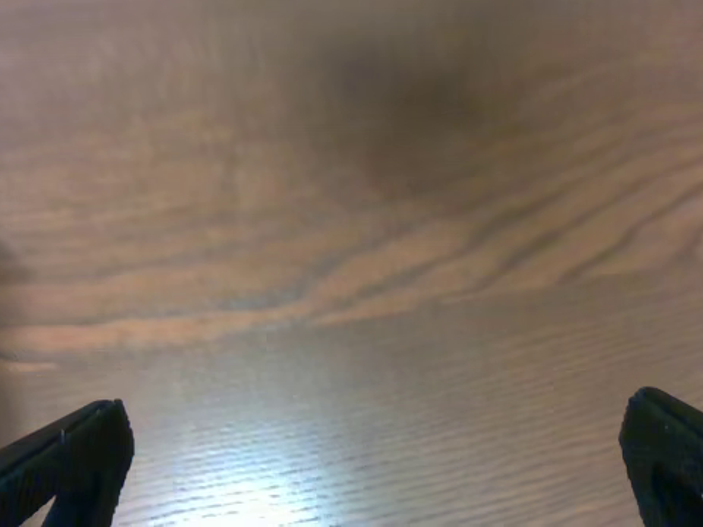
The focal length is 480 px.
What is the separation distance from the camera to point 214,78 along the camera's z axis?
27.6 cm

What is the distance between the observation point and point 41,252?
27.0 centimetres

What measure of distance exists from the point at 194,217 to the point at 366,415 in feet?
0.479

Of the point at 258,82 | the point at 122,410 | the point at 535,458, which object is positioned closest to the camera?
the point at 122,410

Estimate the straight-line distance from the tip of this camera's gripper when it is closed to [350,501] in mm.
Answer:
185

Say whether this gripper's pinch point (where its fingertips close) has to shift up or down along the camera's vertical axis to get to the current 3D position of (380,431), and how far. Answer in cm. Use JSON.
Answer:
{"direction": "down", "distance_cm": 5.7}

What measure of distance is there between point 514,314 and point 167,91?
23.5cm

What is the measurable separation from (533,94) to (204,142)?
19.2 cm

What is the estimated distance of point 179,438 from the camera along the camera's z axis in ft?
0.852

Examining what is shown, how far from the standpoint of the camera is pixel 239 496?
25.6 cm

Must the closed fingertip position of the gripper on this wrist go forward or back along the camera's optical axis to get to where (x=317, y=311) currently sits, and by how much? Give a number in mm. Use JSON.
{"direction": "forward", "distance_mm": 169}

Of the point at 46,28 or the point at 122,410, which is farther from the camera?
the point at 46,28

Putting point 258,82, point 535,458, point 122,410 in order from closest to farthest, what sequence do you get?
1. point 122,410
2. point 535,458
3. point 258,82

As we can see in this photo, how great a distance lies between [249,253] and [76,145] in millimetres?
119

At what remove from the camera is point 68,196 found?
27.2cm

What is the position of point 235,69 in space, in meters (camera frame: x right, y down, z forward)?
(-0.068, -0.113, 0.276)

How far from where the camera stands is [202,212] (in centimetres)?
27.0

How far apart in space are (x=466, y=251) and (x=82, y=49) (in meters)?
0.252

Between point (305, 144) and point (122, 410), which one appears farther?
point (305, 144)

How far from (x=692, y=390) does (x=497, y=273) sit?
4.90 inches

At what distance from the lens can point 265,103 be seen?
27.4 centimetres

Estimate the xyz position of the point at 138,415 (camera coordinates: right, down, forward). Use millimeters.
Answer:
(-116, 83, 261)

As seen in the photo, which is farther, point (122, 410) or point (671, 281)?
point (671, 281)

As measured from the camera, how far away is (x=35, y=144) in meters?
0.275

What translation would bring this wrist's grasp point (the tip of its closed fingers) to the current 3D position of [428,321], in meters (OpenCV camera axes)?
(0.041, -0.003, 0.167)

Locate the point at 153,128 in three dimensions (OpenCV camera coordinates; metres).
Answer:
(-0.114, -0.078, 0.274)

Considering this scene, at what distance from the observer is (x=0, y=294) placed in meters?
0.268
